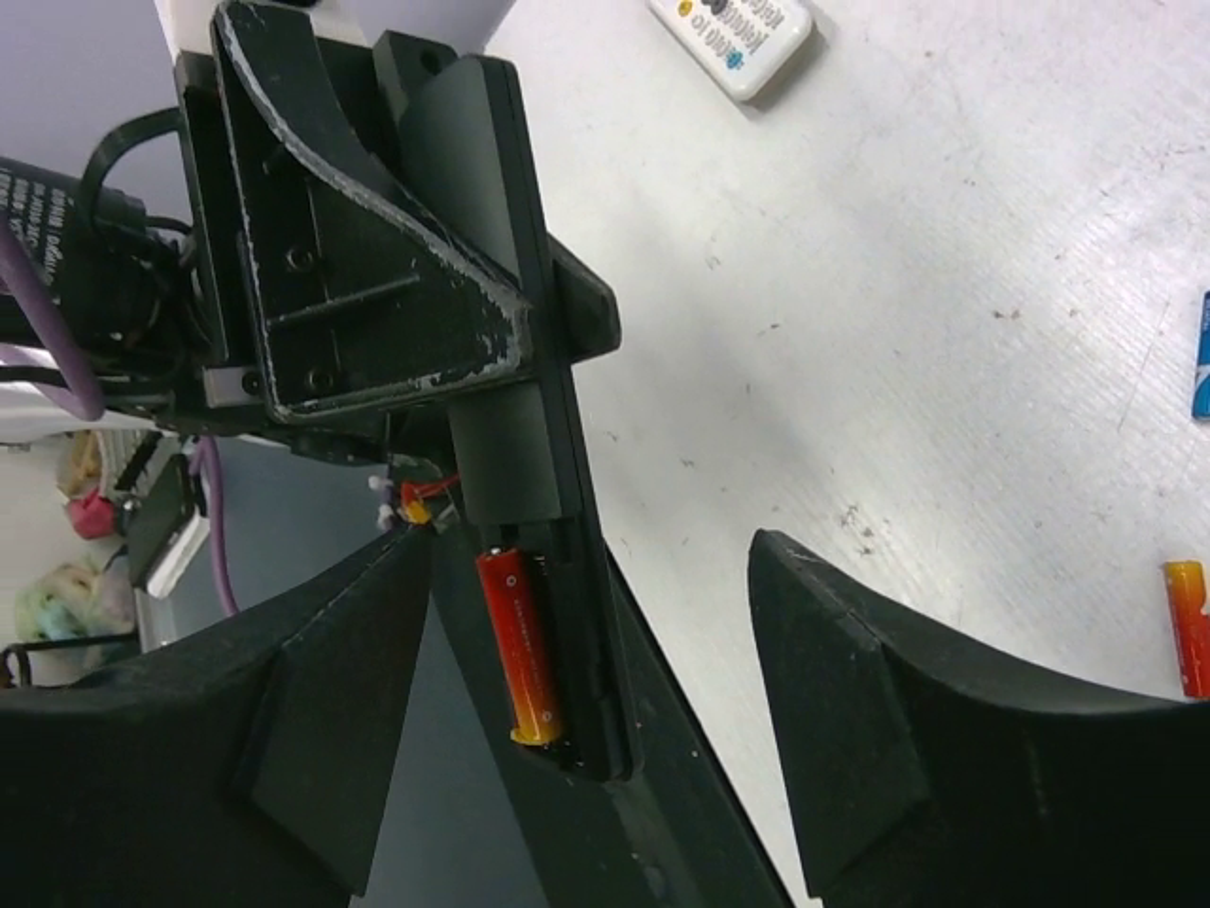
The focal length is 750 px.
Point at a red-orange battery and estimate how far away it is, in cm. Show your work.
Pixel: (501, 568)
Endpoints: (500, 550), (540, 743)
Span in the image = sqrt((540 - 500)**2 + (743 - 550)**2) = 197 px
Actual span ~ 4.2 cm
Distance = focal length * actual span / span in the image = 750 * 4.2 / 197 = 16.0 cm
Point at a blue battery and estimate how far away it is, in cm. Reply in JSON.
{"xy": [1203, 341], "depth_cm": 24.5}
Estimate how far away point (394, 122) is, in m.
0.187
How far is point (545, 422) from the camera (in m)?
0.146
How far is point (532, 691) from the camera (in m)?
0.157
